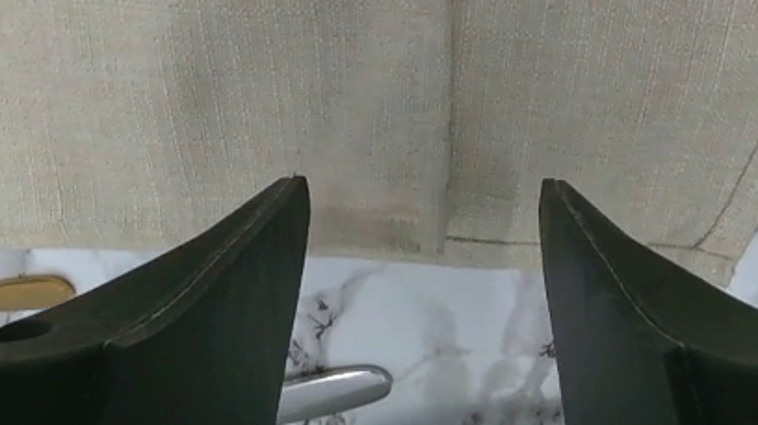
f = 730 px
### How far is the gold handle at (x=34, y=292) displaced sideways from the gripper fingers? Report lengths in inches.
left 4.5in

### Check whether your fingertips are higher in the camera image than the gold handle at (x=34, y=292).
yes

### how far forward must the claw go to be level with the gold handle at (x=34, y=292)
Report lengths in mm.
approx. 11mm

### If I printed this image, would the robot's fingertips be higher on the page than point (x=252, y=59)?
no

